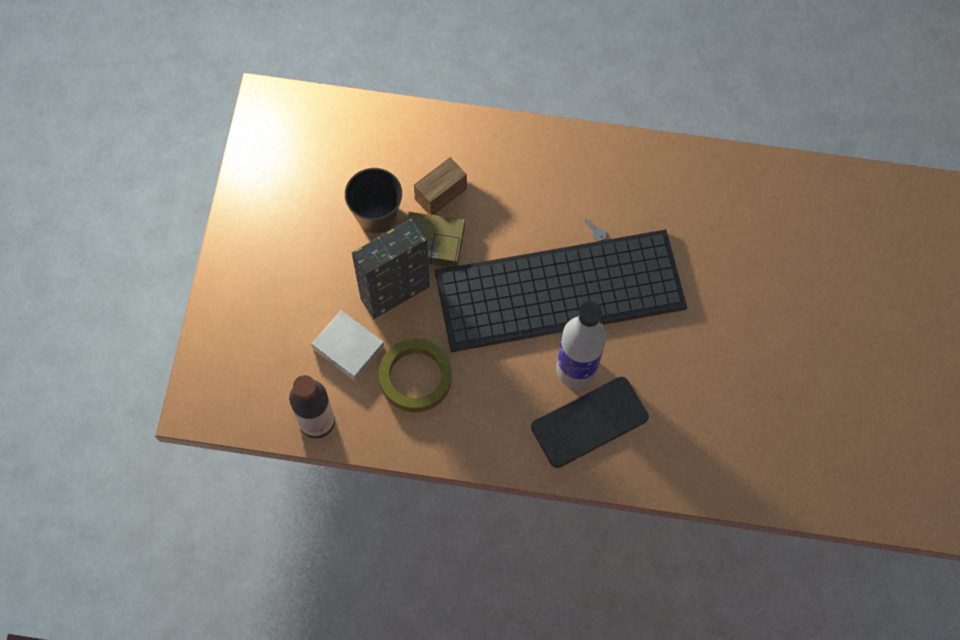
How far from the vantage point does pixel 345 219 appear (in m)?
2.046

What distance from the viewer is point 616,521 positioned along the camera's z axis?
266.8cm

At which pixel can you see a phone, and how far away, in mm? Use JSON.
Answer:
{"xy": [589, 422], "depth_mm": 1928}

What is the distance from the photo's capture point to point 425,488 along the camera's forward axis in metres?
2.687

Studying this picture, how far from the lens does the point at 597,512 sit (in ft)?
8.774

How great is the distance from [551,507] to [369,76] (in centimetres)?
106.2

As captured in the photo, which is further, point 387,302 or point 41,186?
point 41,186

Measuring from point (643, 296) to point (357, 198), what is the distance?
0.455m

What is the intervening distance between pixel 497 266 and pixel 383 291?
190 mm

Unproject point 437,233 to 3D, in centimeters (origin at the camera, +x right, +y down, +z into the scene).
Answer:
(-6.4, -13.0, 200.8)

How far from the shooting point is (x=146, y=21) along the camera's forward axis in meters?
3.067

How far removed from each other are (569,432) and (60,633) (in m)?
1.225

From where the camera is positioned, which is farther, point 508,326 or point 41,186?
point 41,186

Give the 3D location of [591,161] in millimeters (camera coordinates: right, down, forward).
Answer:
(174, -247, 2086)

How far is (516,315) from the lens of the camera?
1.975 meters

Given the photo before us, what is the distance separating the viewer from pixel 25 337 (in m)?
2.791

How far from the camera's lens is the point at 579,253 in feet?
6.601
